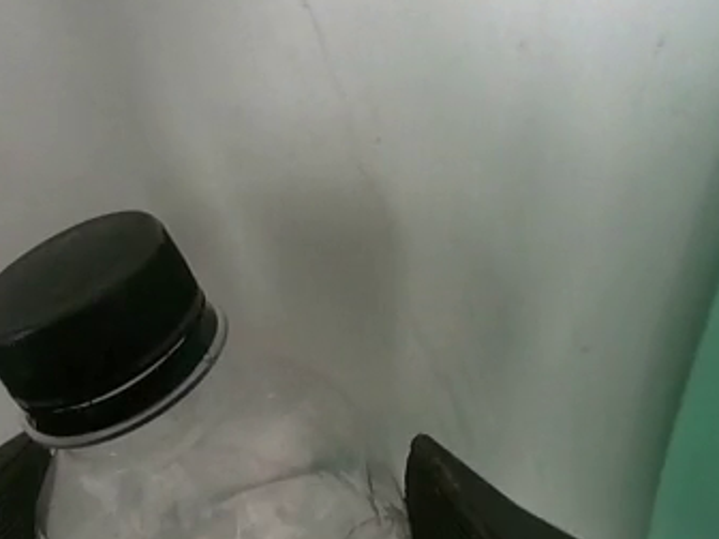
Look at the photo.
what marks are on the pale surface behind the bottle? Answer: faint streaks and a few small dark specks
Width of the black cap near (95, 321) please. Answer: The physical width of the black cap near (95, 321) comes out to 3 cm.
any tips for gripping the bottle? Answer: Grip it gently, since the thin clear plastic could crumple if squeezed hard.
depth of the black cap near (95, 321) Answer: The camera is separated from the black cap near (95, 321) by 10 cm.
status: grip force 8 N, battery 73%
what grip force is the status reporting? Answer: 8 N
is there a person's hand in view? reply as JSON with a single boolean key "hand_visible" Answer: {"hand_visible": false}
